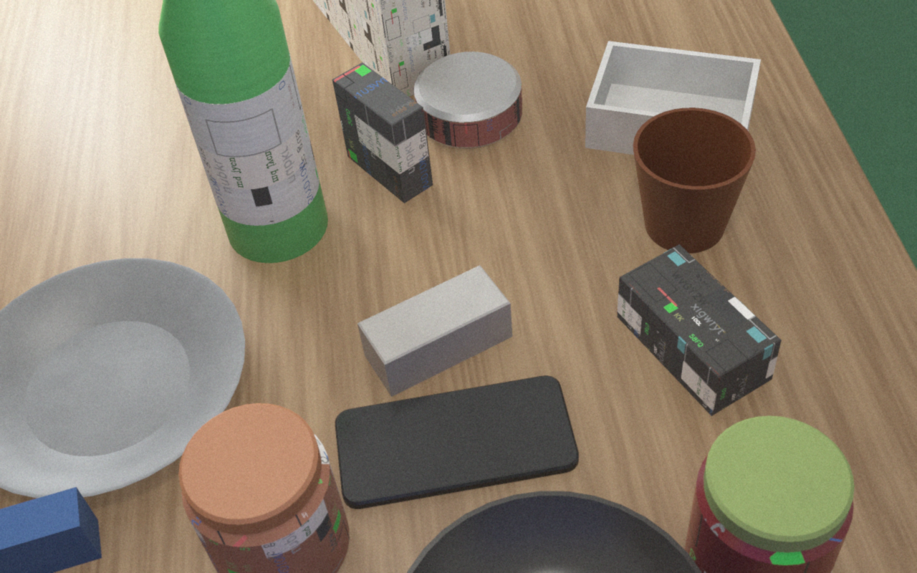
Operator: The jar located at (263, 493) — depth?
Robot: 56.5 centimeters
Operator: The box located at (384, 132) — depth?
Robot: 78.9 centimeters
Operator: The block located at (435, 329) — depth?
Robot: 70.3 centimeters
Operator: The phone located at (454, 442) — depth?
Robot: 68.2 centimeters
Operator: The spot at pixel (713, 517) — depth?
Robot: 55.4 centimeters
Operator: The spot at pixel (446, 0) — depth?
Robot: 99.8 centimeters
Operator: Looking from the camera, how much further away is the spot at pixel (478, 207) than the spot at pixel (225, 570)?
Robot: 22.3 centimeters
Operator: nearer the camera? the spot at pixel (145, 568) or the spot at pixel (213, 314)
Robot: the spot at pixel (145, 568)
